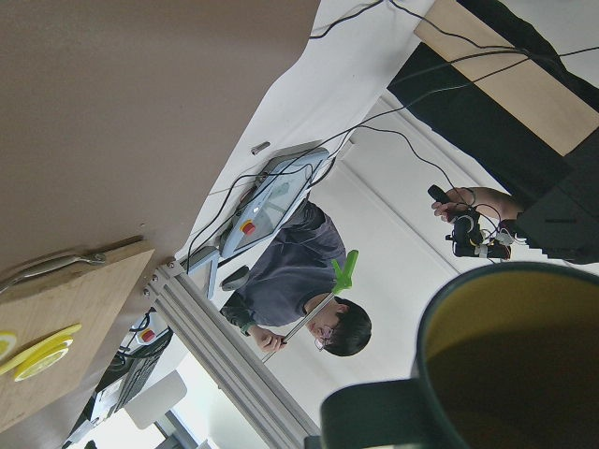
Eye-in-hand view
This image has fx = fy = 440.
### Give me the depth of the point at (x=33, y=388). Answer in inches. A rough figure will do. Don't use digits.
Twenty-one inches

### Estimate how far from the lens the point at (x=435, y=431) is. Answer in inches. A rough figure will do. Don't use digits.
Four inches

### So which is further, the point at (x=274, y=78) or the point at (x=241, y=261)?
The point at (x=241, y=261)

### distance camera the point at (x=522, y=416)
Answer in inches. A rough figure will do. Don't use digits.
Seven inches

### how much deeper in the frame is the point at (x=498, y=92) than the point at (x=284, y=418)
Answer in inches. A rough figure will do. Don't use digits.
Fourteen inches

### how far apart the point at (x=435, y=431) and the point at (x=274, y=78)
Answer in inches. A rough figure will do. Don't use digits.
Fifteen inches

